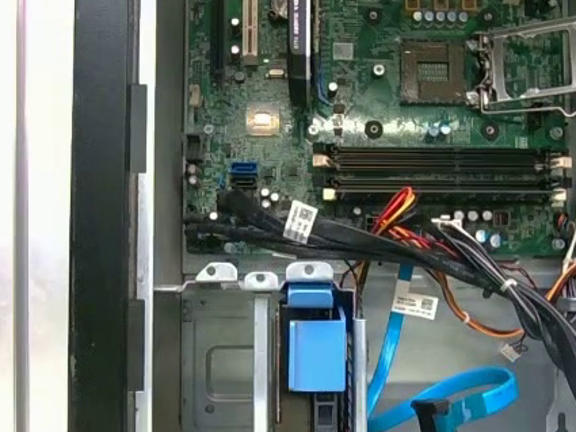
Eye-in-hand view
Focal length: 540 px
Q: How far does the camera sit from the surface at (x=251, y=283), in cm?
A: 19.8 centimeters, roughly.
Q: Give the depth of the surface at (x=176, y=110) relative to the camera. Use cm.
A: Looks like 33.7 centimeters.
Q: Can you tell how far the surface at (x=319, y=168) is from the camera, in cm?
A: Its depth is about 33.7 centimeters.
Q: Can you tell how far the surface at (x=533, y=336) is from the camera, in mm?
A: It's about 273 millimeters away.
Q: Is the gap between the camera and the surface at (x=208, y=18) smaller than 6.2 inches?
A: no
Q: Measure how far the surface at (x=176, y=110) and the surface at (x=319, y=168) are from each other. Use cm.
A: Around 9.4 centimeters.
